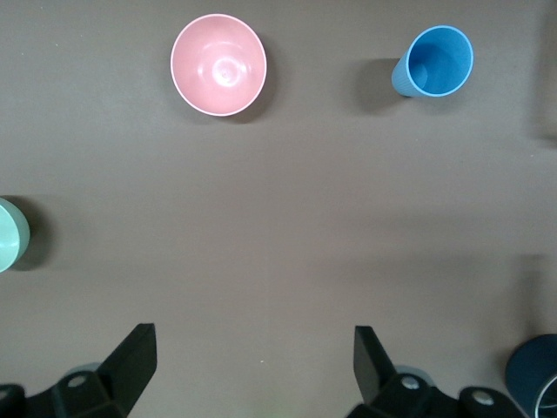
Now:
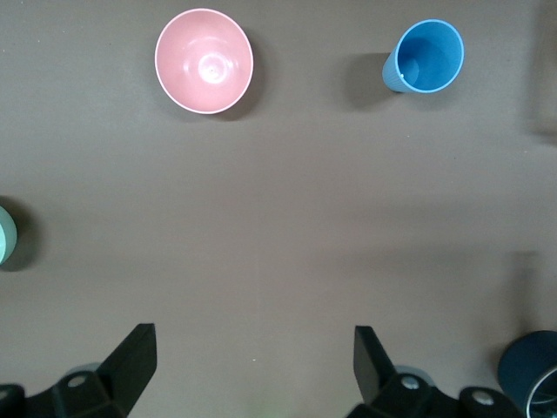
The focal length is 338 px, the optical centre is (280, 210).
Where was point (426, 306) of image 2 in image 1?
[434, 308]
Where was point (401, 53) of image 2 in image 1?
[411, 58]
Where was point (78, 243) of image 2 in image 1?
[90, 243]
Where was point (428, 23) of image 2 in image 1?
[438, 30]
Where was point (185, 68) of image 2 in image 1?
[200, 71]
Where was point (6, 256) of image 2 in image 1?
[19, 255]
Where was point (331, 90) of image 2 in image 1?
[341, 94]
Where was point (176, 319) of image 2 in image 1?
[185, 319]
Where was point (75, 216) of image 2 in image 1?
[87, 216]
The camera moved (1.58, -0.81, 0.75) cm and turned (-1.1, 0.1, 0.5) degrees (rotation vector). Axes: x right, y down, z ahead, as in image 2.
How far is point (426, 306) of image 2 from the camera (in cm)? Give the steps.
Match in image 1: (434, 308)
Lens distortion: small
With the camera's turn undone = (434, 308) rotated by (1.1, -0.1, -0.5) degrees = (433, 300)
Parallax in x = 433 - 426 = 7 px, too small to triangulate
Depth: about 58.5 cm
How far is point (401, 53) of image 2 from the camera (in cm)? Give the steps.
Match in image 1: (411, 58)
Lens distortion: small
With the camera's turn undone = (411, 58) rotated by (1.1, -0.1, -0.5) degrees = (410, 49)
Parallax in x = 410 - 401 = 9 px, too small to triangulate
Depth: about 49.2 cm
